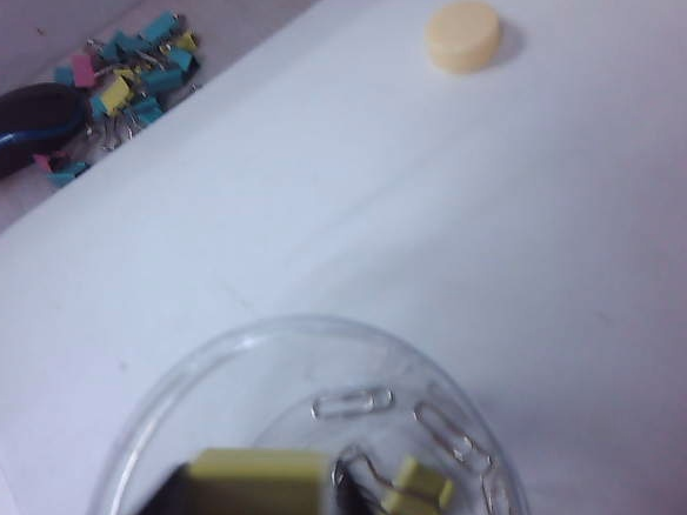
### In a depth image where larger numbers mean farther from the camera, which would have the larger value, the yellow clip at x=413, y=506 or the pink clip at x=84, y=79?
the pink clip

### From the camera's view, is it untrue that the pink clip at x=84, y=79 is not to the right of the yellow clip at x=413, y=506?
no

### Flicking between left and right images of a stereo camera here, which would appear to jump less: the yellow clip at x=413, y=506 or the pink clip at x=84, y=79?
the pink clip

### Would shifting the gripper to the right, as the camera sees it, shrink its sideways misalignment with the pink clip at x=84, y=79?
no

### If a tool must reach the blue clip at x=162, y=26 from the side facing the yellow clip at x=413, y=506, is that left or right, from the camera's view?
right

